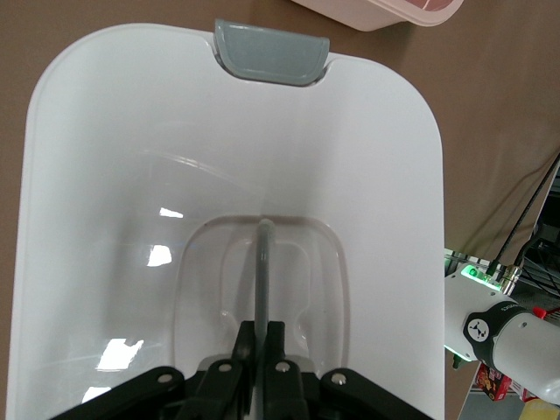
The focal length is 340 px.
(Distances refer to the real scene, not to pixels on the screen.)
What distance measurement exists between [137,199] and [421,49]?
0.544 metres

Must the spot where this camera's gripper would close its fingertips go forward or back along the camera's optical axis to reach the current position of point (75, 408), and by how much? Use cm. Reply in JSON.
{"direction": "back", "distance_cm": 6.9}

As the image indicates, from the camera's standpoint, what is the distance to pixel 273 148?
0.618 feet

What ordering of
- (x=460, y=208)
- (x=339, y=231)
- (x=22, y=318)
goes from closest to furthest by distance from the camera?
1. (x=22, y=318)
2. (x=339, y=231)
3. (x=460, y=208)

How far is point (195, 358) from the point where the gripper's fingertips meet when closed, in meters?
0.046

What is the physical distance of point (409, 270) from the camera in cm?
19.8

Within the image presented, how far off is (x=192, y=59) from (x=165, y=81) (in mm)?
17

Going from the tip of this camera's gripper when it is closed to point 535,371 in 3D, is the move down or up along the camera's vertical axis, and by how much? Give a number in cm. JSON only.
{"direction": "down", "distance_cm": 16.6}

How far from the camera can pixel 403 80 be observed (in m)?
0.187

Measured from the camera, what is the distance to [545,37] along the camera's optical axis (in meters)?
0.650

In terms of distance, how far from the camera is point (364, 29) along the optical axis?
471 mm

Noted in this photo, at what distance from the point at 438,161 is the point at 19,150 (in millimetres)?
429

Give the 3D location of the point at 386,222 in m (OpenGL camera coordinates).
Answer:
(0.061, -0.005, -0.200)

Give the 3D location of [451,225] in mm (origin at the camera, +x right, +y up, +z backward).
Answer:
(332, -23, -666)

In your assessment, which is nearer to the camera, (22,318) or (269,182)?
(22,318)

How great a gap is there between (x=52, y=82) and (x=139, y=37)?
43 mm

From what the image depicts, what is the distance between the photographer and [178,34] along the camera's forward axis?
160mm

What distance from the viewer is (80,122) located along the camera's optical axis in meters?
0.156

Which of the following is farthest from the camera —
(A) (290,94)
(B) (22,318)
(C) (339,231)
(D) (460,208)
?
(D) (460,208)

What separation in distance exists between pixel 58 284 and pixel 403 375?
0.188 m

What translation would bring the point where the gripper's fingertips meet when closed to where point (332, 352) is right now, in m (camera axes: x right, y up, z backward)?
(0.039, -0.019, -0.035)

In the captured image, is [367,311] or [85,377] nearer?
[85,377]

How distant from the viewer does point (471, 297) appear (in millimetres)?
609

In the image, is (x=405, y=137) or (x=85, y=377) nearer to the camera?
(x=85, y=377)

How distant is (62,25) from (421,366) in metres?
0.468

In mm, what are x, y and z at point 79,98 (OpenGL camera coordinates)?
(-93, 53, -154)

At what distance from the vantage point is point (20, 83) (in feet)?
1.199
